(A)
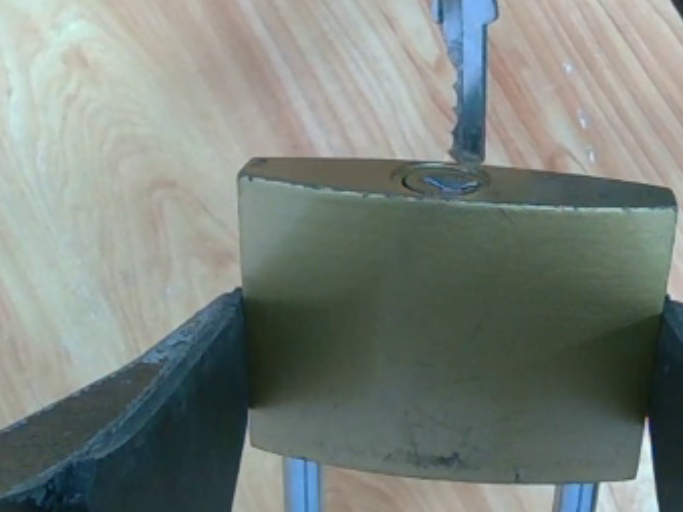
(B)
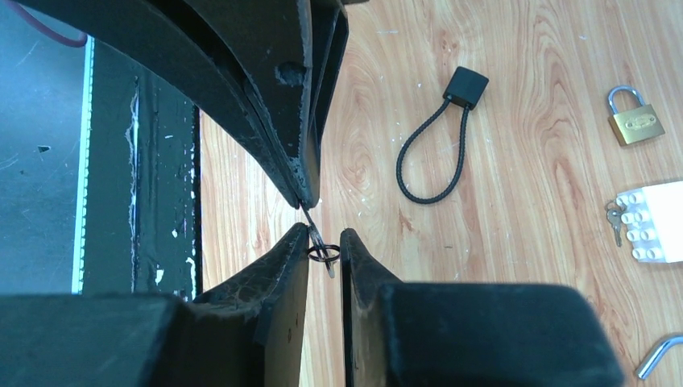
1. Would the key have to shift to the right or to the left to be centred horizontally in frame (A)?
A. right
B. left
B. left
